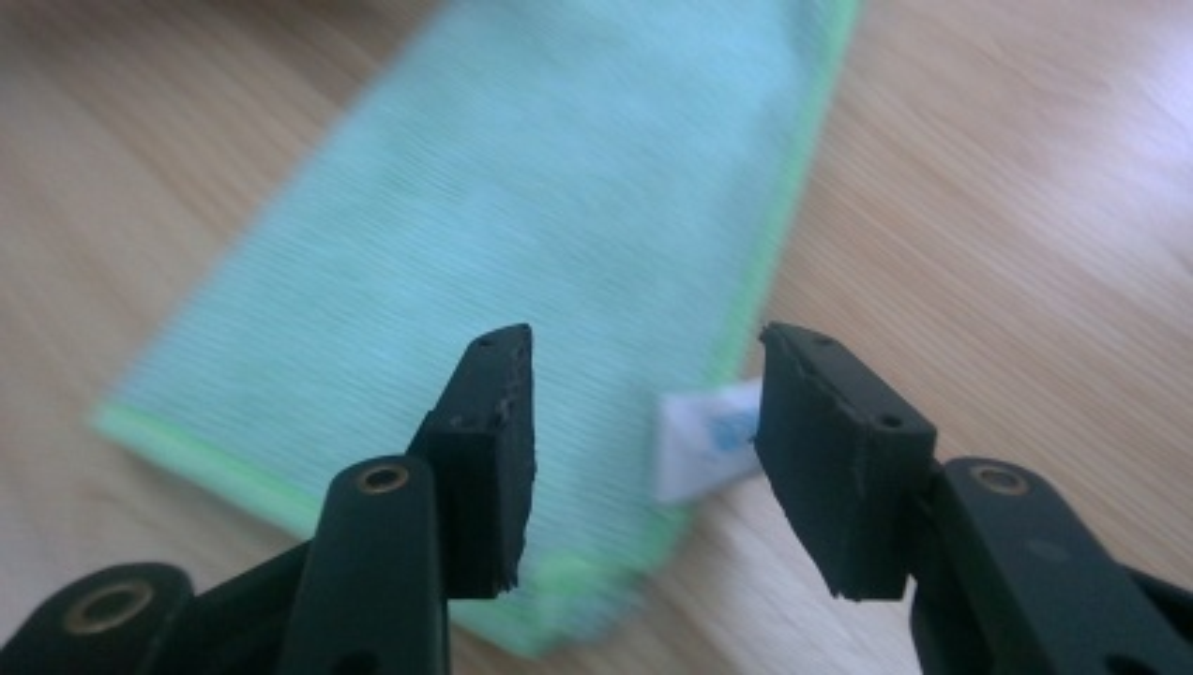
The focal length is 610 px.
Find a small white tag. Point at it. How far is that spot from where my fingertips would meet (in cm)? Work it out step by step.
Where the fingertips would meet: at (643, 372), depth ≈ 11.2 cm
Small white tag: at (707, 457), depth ≈ 14.3 cm
Ahead = object depth - fingertip depth = 14.3 - 11.2 = 3.1 cm
Right of the fingertips ≈ 1.7 cm
Down from the fingertips ≈ 2.2 cm
Distance = √(ahead² + right² + down²) = √(3.1² + 1.7² + 2.2²) = 4.2 cm
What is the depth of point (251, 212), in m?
0.17
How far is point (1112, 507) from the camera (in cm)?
13.9
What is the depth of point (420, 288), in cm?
16.3
